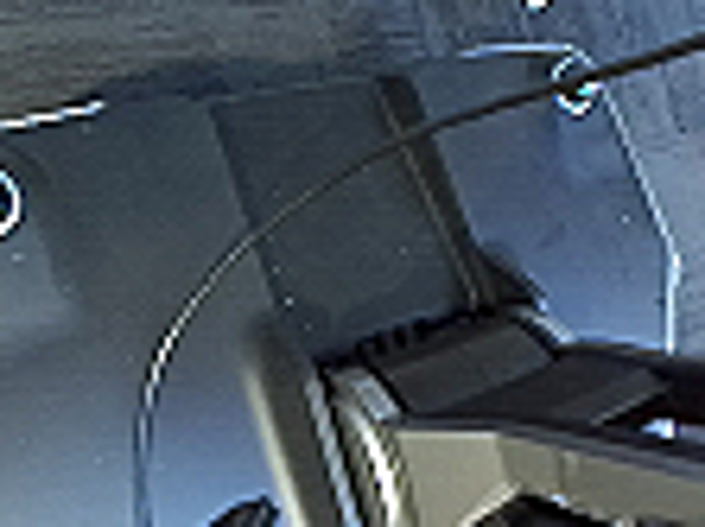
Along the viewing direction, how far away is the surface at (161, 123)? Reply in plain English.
About 43.8 cm from the camera.

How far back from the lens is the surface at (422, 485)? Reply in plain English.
It's roughly 32.7 cm from the lens.

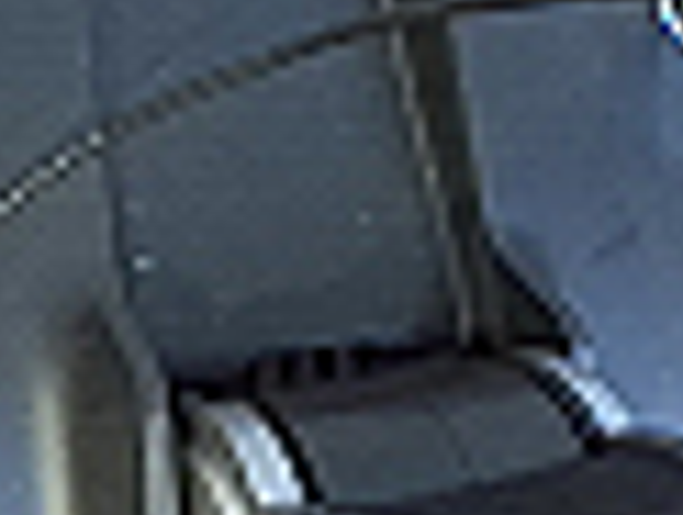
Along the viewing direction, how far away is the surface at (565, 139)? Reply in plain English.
About 54.8 cm from the camera.

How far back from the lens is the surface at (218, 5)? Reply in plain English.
It's roughly 50.5 cm from the lens.

